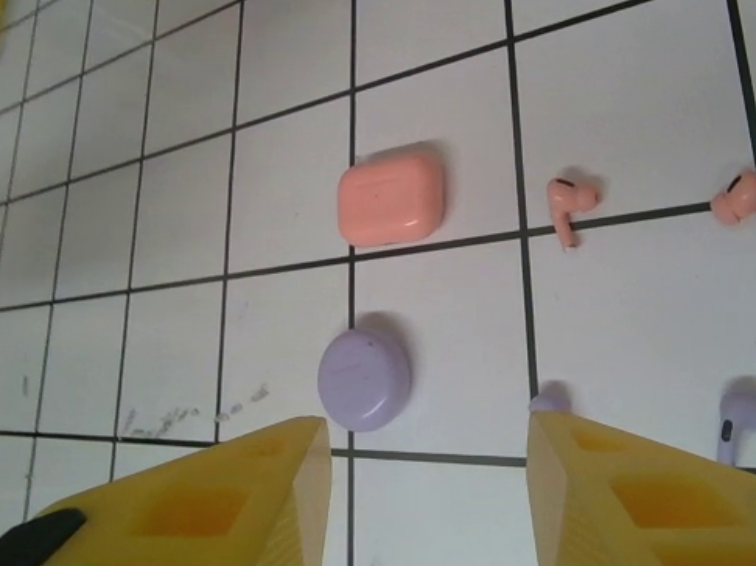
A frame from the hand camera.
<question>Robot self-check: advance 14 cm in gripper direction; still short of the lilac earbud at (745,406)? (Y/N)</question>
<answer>N</answer>
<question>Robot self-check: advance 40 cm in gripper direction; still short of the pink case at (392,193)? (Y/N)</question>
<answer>N</answer>
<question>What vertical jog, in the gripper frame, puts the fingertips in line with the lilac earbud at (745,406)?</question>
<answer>Down by 8.7 cm</answer>
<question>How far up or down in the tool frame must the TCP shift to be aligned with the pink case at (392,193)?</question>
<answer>Down by 5.2 cm</answer>
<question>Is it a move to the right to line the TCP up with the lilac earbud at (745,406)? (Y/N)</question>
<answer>Y</answer>
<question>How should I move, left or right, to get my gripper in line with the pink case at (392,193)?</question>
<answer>Left</answer>
